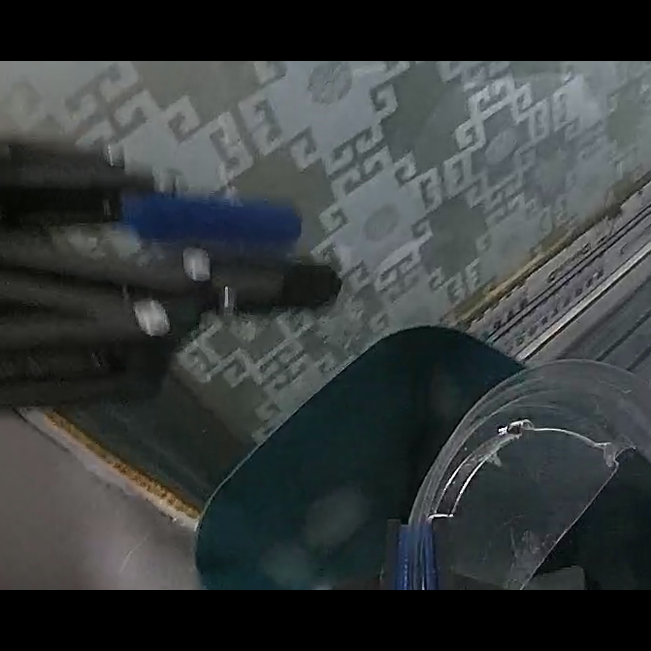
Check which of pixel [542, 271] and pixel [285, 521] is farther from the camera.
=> pixel [542, 271]
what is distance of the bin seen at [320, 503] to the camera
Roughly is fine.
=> 43 centimeters
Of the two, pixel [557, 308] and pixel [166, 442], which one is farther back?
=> pixel [557, 308]
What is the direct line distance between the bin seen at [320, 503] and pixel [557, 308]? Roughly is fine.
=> 33 centimeters
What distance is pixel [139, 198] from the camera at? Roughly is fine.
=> 17 centimeters
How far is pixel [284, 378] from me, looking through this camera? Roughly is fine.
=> 45 centimeters
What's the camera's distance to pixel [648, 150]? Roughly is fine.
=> 54 centimeters
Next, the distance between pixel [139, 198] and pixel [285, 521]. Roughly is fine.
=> 30 centimeters
